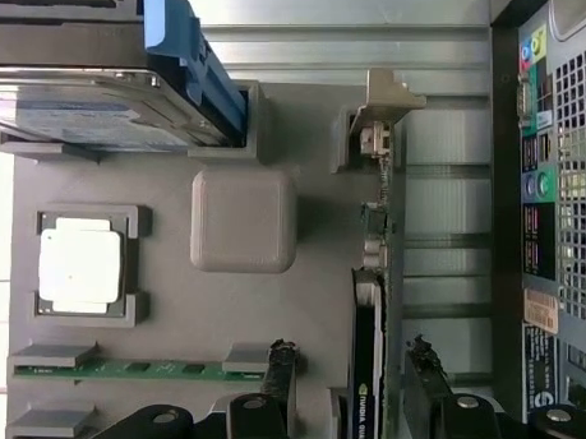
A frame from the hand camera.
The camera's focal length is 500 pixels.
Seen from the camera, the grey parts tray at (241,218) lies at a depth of 141 mm.
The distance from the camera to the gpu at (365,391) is 205 mm.
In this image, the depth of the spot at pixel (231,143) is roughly 241 mm.
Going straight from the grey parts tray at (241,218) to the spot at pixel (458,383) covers 200 mm.
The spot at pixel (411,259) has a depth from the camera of 284 mm.
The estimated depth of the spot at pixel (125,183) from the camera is 286 mm.
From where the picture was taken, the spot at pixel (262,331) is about 284 mm away.
